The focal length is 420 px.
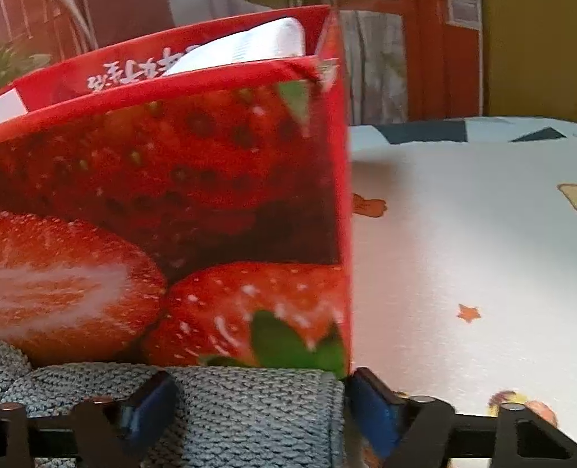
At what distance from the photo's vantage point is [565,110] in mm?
443

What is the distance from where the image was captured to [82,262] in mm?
133

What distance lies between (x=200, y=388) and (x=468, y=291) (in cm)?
14.4

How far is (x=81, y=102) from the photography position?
10.1 cm

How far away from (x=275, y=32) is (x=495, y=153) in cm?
27.7

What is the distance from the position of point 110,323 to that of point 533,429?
146mm

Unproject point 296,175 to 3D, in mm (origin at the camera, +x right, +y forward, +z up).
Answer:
(2, 106, 15)

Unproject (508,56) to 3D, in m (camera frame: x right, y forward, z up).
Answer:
(0.286, 0.456, 0.238)

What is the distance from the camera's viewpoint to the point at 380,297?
207mm

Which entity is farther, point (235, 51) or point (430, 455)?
point (235, 51)

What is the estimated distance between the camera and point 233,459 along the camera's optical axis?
0.10m

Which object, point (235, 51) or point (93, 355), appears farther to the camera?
point (93, 355)

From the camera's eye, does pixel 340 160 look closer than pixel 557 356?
Yes

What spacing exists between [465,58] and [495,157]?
0.756ft

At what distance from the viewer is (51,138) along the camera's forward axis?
4.17 inches

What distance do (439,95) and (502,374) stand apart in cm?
43.9

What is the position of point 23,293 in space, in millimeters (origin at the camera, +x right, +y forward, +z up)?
(-110, 148, -22)

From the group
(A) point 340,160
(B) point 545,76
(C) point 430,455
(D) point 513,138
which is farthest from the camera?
(B) point 545,76

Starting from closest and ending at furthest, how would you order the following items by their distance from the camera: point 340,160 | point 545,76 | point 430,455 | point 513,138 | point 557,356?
1. point 430,455
2. point 340,160
3. point 557,356
4. point 513,138
5. point 545,76

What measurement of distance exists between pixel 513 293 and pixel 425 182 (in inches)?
4.86

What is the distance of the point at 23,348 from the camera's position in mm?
173

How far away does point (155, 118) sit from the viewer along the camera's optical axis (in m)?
0.10

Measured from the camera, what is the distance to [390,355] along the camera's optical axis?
17.5cm
